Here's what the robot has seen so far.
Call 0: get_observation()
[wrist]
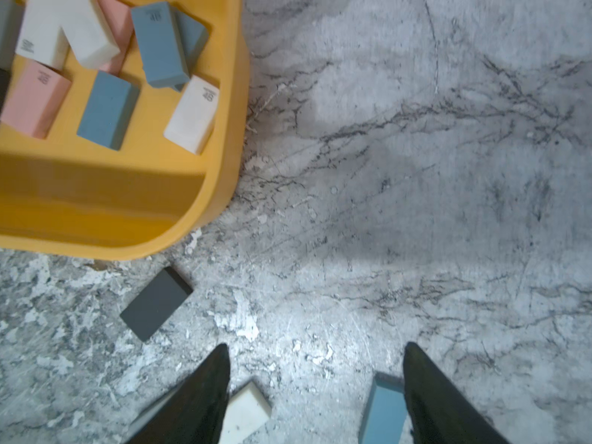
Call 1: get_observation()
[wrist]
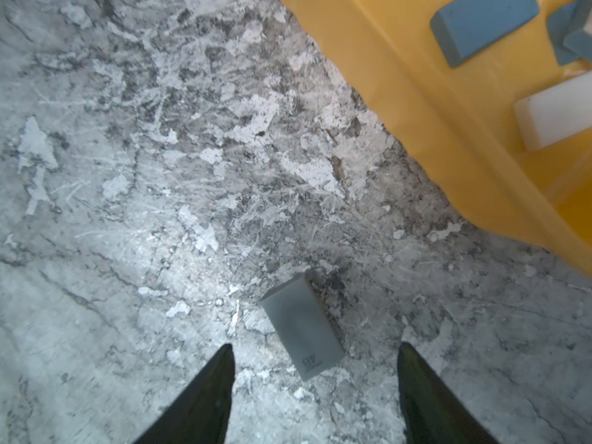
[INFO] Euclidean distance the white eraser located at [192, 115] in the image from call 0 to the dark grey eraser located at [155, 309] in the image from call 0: 12.7 centimeters
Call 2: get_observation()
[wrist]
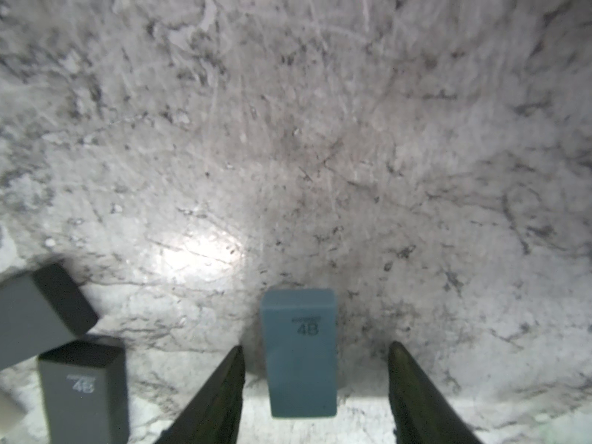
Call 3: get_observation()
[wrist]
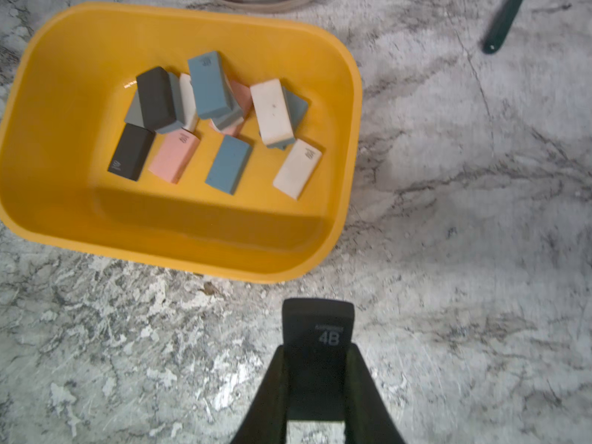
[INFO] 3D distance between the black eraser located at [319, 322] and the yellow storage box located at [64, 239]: 18.3 centimeters
